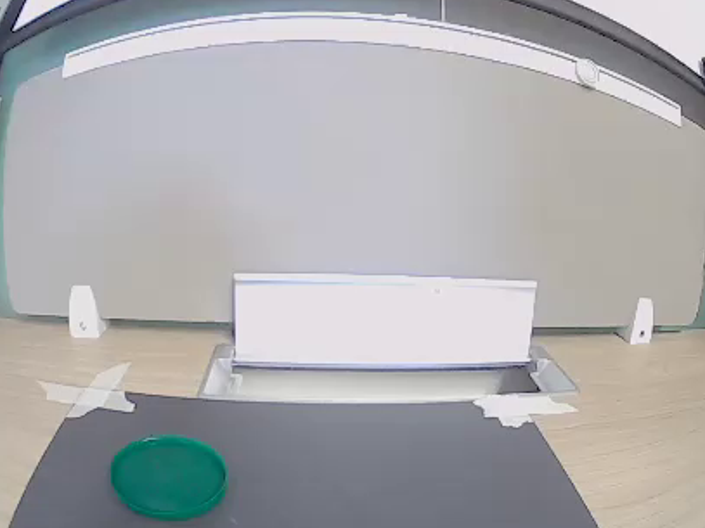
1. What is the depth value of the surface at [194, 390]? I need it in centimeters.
39.5 cm
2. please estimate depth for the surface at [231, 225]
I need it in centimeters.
46.9 cm
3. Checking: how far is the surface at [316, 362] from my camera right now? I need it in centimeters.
49.1 cm
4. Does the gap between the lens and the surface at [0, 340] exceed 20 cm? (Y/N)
Y
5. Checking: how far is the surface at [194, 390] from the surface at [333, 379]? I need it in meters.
0.143 m
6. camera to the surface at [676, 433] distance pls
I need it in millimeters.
326 mm
